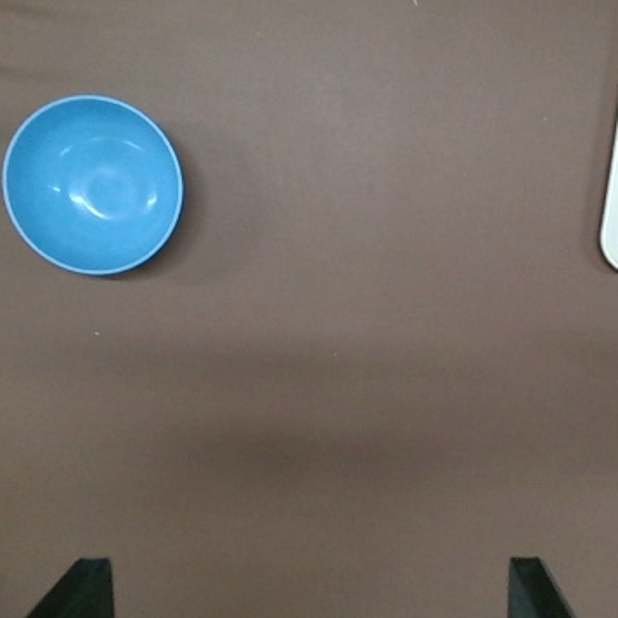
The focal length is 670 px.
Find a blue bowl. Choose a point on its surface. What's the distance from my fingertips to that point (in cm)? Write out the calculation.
Where the fingertips would meet: at (313, 572), depth ≈ 16.4 cm
Blue bowl: at (94, 186), depth ≈ 54.9 cm
Forward = object depth - fingertip depth = 54.9 - 16.4 = 38.5 cm
Right of the fingertips ≈ -20.4 cm
Down from the fingertips ≈ -17.2 cm
Straight-line distance = sqrt(forward^2 + right^2 + down^2) = sqrt(38.5^2 + (-20.4)^2 + (-17.2)^2) = 46.8 cm
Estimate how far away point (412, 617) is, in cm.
63.7
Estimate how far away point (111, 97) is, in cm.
55.1
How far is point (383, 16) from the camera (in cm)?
55.7
